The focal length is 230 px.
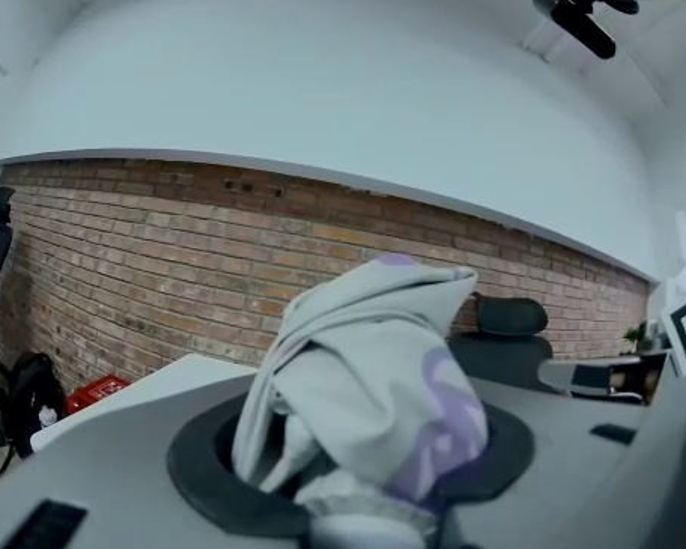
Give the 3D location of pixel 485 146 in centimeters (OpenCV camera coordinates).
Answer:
(54.7, -48.6, 70.7)

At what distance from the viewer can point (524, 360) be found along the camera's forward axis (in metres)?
0.670

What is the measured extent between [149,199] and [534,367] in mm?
1610

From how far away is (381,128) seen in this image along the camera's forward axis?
0.668 meters

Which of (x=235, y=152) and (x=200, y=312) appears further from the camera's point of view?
(x=200, y=312)

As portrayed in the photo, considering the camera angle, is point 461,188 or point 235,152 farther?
point 461,188

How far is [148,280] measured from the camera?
2.331ft

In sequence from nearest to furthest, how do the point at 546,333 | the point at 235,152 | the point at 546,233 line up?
the point at 235,152 → the point at 546,233 → the point at 546,333

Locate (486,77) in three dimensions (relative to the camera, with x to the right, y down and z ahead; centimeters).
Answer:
(67.5, -91.8, 73.3)

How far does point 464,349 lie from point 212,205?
3.276 feet

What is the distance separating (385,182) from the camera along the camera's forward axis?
2.200ft

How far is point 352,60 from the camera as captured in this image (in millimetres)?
673

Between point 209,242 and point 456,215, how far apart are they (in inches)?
36.87

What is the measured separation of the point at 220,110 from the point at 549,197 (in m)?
1.343

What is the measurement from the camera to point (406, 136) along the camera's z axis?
2.217 ft

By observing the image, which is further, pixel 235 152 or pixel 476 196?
pixel 476 196

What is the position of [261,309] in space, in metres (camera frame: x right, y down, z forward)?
(-0.277, 0.119, 0.746)

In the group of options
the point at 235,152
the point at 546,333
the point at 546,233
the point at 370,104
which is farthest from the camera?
the point at 546,333

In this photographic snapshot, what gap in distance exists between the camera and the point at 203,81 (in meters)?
0.618

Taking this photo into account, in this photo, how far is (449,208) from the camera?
2.472ft

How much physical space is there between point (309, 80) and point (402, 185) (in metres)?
0.523

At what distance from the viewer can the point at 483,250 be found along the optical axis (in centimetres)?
83.0

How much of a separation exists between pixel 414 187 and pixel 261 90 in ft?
2.099
